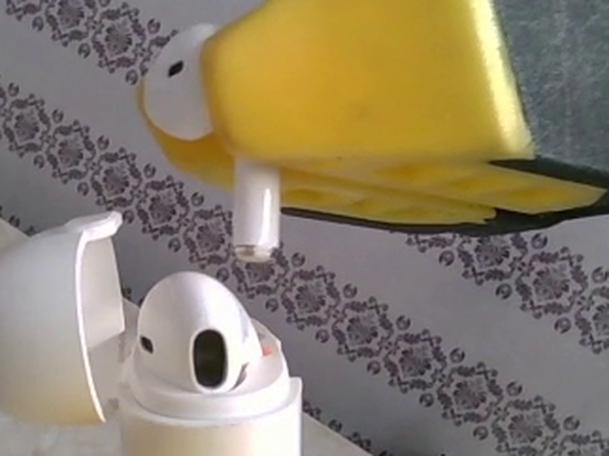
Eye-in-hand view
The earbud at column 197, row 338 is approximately 0.014 m in width.
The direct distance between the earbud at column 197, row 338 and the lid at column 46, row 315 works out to 0.016 m.
